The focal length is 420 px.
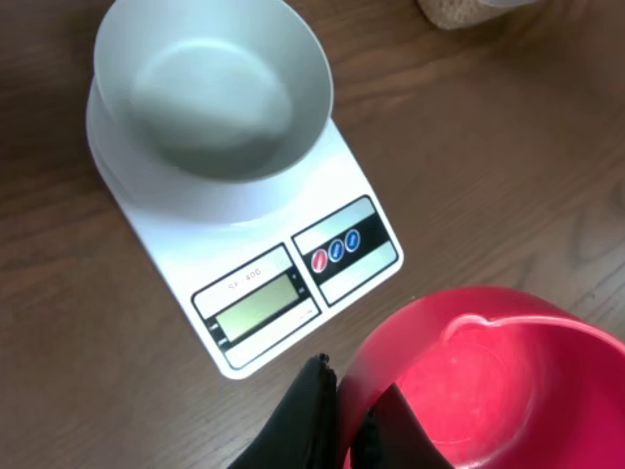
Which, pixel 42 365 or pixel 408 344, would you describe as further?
pixel 42 365

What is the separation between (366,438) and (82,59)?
1.002 feet

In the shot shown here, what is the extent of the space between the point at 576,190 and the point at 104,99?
0.42 metres

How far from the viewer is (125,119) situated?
0.22 metres

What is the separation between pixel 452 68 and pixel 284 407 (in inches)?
15.23

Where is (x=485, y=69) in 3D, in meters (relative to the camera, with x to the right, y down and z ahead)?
(0.168, -0.160, 0.397)

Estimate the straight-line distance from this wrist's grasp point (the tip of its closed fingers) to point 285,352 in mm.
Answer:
203

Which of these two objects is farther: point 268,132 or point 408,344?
point 268,132

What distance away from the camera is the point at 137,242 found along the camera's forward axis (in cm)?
27.5

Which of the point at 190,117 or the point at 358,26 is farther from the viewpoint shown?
the point at 358,26

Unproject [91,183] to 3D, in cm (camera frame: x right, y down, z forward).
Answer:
(-13.6, -3.2, 27.3)

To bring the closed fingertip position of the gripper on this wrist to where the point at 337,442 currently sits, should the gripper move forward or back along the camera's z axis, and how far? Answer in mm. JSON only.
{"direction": "back", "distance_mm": 22}

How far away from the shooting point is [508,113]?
0.40 metres

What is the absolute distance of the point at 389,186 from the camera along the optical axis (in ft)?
1.11

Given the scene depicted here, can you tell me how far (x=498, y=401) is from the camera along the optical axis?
3.97 inches

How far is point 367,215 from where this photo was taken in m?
0.31

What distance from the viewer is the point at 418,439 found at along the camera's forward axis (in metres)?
0.06

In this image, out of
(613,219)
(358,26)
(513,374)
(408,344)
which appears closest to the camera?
(408,344)

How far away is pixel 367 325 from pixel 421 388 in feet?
0.71

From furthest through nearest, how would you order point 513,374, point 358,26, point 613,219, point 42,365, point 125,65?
point 613,219 → point 358,26 → point 42,365 → point 125,65 → point 513,374

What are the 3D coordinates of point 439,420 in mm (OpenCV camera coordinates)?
(31, 45, 100)

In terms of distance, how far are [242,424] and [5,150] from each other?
0.716 feet

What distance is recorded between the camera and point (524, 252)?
372mm

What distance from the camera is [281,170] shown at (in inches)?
8.97

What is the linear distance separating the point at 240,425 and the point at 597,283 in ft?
1.17

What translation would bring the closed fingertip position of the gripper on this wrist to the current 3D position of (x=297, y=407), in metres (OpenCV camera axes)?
(-0.010, -0.005, -0.024)

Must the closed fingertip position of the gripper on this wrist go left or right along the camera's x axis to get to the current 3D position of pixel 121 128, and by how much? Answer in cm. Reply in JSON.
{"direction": "left", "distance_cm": 9.6}
